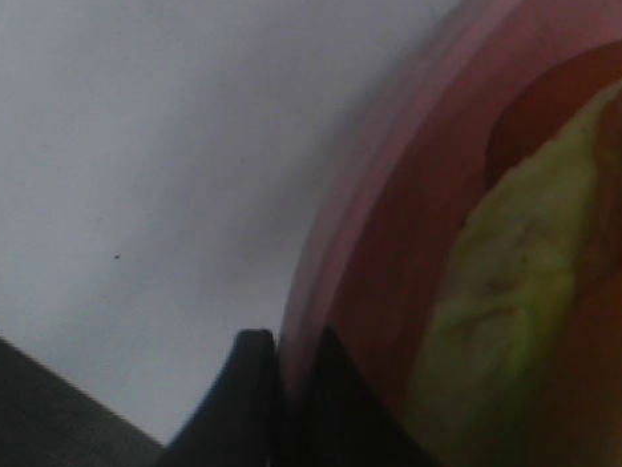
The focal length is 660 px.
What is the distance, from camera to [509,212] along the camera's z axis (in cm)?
12.2

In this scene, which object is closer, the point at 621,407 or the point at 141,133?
the point at 621,407

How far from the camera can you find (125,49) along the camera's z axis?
0.218 meters

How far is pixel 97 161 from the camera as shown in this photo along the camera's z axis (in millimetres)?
223

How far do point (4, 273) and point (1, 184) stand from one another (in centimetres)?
3.0

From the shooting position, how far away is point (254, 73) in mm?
233

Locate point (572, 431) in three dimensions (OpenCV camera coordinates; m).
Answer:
(0.041, 0.031, 0.110)

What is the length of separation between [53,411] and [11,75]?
964 mm

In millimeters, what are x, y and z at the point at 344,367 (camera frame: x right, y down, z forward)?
(5, 20, 101)

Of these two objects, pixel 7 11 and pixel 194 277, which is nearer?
pixel 7 11

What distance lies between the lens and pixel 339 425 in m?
0.085

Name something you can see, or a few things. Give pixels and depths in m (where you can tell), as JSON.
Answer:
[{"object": "glossy round pink plate", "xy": [387, 178]}, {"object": "sandwich", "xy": [521, 310], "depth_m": 0.118}]

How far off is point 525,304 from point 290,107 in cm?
14.2

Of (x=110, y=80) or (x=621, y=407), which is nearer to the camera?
(x=621, y=407)

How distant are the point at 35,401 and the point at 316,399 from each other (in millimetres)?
1073

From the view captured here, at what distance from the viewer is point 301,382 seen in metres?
0.099

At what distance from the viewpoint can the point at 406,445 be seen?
81 mm

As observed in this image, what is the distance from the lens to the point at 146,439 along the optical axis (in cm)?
25.7
